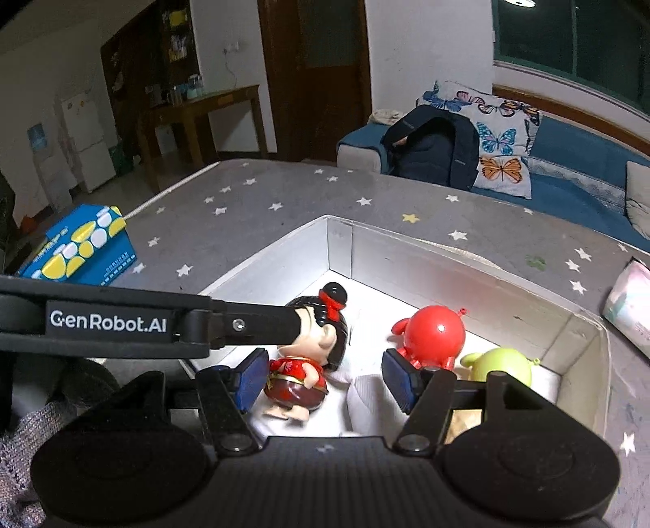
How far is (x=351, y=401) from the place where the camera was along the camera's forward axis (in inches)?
7.01

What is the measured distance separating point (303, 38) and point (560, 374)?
2.642 m

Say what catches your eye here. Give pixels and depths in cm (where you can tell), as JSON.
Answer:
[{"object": "blue-and-yellow patterned carton", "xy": [79, 247], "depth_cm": 29.9}, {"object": "red costume", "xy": [302, 361], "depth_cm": 19.8}, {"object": "grey star-print quilted bed", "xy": [284, 199], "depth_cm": 49.6}, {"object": "white rectangular cardboard box", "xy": [479, 280], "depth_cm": 22.3}, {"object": "yellow-green round plastic toy", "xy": [504, 365]}]

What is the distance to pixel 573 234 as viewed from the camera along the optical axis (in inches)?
14.39

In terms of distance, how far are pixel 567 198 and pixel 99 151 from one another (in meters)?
4.928

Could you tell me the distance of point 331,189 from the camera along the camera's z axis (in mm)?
511

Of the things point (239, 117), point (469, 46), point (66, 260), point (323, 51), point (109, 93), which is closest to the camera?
point (66, 260)

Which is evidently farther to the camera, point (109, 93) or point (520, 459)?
point (109, 93)

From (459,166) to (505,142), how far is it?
41.6cm

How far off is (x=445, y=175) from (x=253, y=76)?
190.7cm

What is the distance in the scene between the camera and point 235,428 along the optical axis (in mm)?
62

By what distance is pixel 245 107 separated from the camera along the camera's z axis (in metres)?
2.278

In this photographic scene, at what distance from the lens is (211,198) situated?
0.538 metres

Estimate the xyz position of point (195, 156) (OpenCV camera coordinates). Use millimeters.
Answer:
(-909, -874, 1855)

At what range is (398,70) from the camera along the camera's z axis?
5.084 ft

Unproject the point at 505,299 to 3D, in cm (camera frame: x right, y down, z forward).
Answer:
(14.6, 1.5, 21.4)

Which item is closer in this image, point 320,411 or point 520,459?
point 520,459

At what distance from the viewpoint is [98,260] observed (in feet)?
1.096
